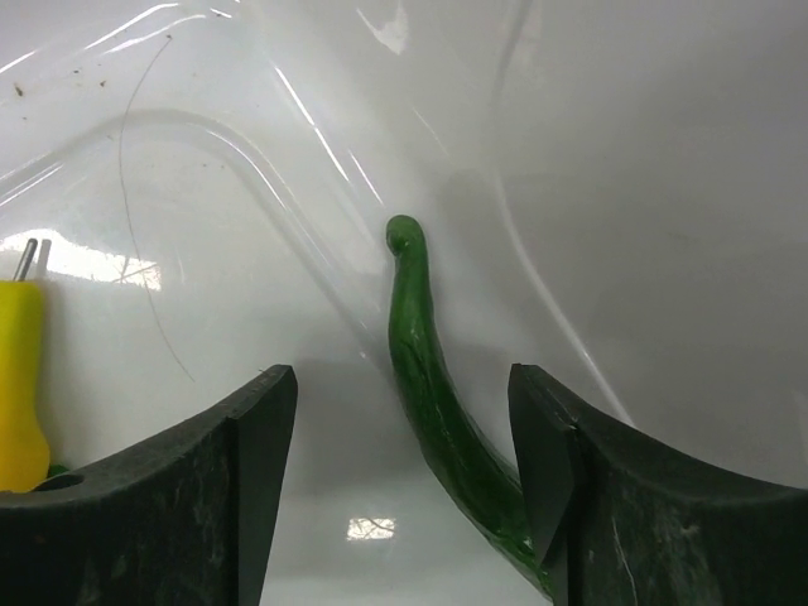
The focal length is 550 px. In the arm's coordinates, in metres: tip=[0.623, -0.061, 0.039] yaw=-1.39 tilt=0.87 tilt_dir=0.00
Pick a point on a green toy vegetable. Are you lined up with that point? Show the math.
Green toy vegetable: at (477, 479)
Going straight down, the gripper lands at: (399, 370)
Error right in the picture ≈ 0.022 m
Error up in the picture ≈ -0.030 m
Picture right, in the arm's axes = (cos(yaw), sin(yaw)) = (cos(-1.39), sin(-1.39)) = (0.180, -0.984)
Picture up, in the arm's axes = (-sin(yaw), cos(yaw)) = (0.984, 0.180)
Move = error right × picture right + error up × picture up = 0.022 × (0.180, -0.984) + (-0.030) × (0.984, 0.180) = (-0.026, -0.027) m
New position = tip + move = (0.623, -0.061) + (-0.026, -0.027) = (0.597, -0.088) m
Length of the move = √((-0.026)² + (-0.027)²) = 0.037 m
Lined up (within 0.02 m)? 0.037 ≥ 0.02, so no
